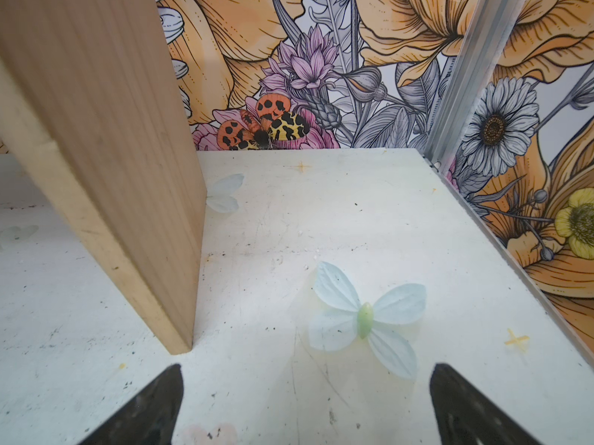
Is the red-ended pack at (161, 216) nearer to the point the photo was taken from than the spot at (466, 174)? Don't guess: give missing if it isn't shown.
missing
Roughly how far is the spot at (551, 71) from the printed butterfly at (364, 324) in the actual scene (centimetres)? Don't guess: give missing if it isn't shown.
~33.6 centimeters
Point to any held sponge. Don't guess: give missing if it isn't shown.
missing
